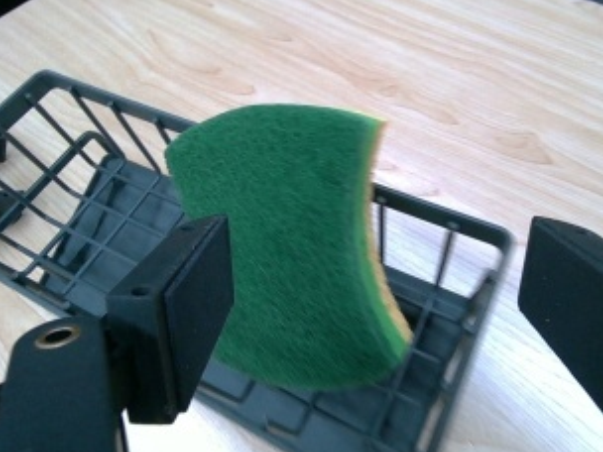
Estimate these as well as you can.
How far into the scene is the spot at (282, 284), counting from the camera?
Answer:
147 mm
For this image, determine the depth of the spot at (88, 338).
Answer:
66 mm
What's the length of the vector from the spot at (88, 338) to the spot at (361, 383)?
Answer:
101 mm
